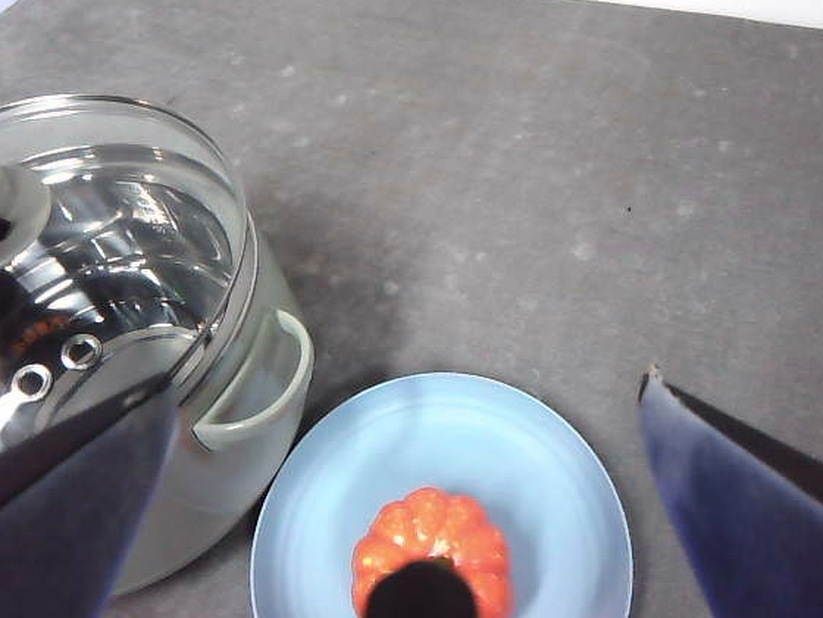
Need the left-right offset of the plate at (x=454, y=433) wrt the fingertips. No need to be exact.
Around 3 cm right.
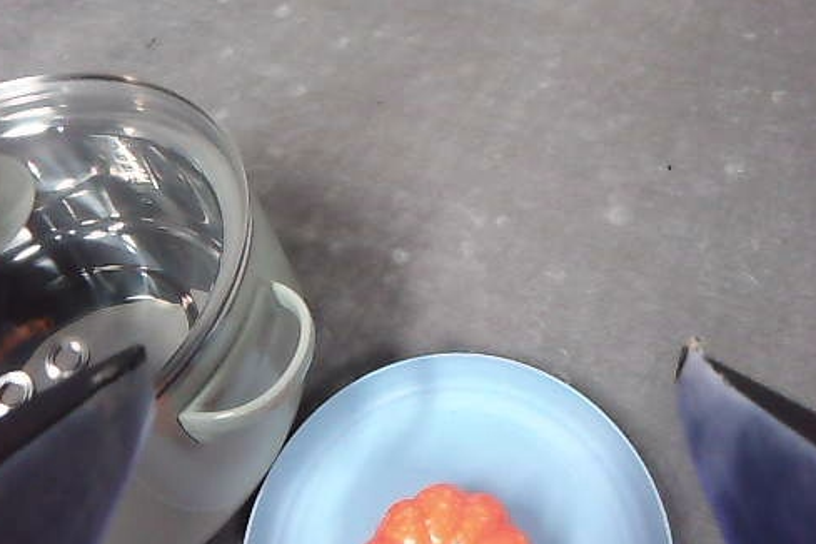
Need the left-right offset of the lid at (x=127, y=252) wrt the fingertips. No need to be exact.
Around 17 cm left.
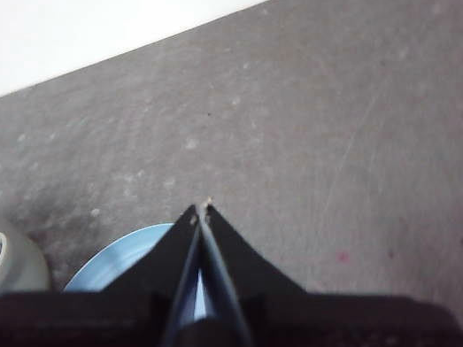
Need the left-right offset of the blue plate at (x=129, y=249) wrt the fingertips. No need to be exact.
Around 7 cm left.
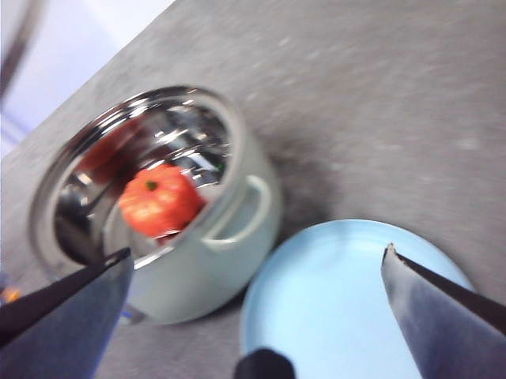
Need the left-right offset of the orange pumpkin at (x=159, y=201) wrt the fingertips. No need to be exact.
Around 10 cm left.
